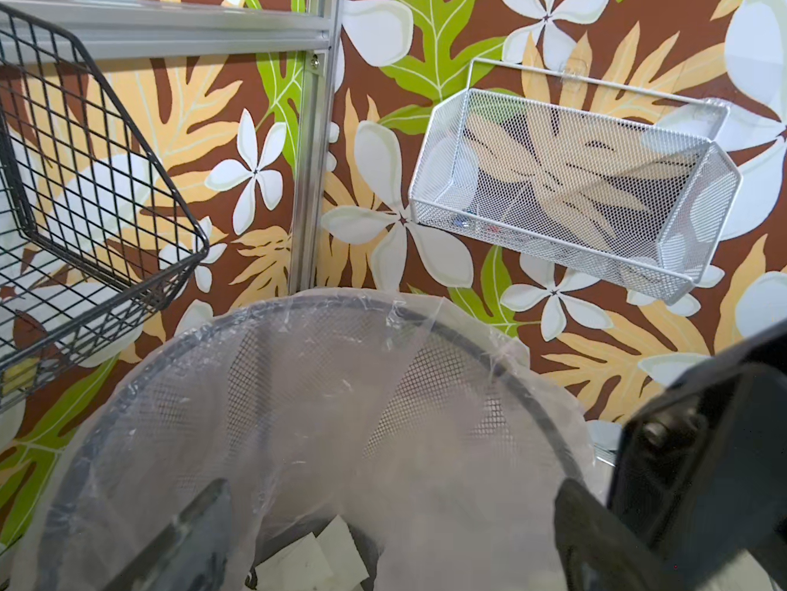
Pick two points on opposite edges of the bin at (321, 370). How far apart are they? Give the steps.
Physical size ≈ 23.8 cm
Edge pixels: (62, 462), (591, 462)
Apparent size = 591 − 62 = 529 px
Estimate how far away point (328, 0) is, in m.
0.469
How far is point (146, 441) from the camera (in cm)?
19.3
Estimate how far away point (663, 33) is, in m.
0.373
